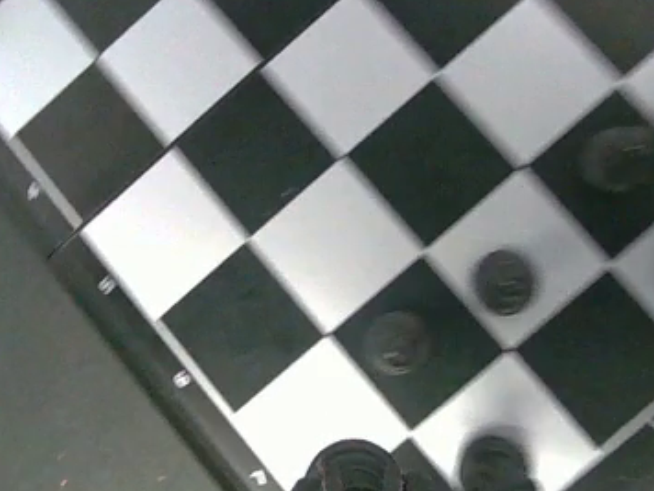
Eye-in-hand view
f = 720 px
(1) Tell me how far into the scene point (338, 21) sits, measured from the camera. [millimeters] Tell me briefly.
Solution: Roughly 185 millimeters from the viewpoint.
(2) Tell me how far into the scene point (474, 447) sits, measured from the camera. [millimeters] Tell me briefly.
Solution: Roughly 171 millimeters from the viewpoint.
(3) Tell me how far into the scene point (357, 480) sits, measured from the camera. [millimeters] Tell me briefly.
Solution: Roughly 95 millimeters from the viewpoint.
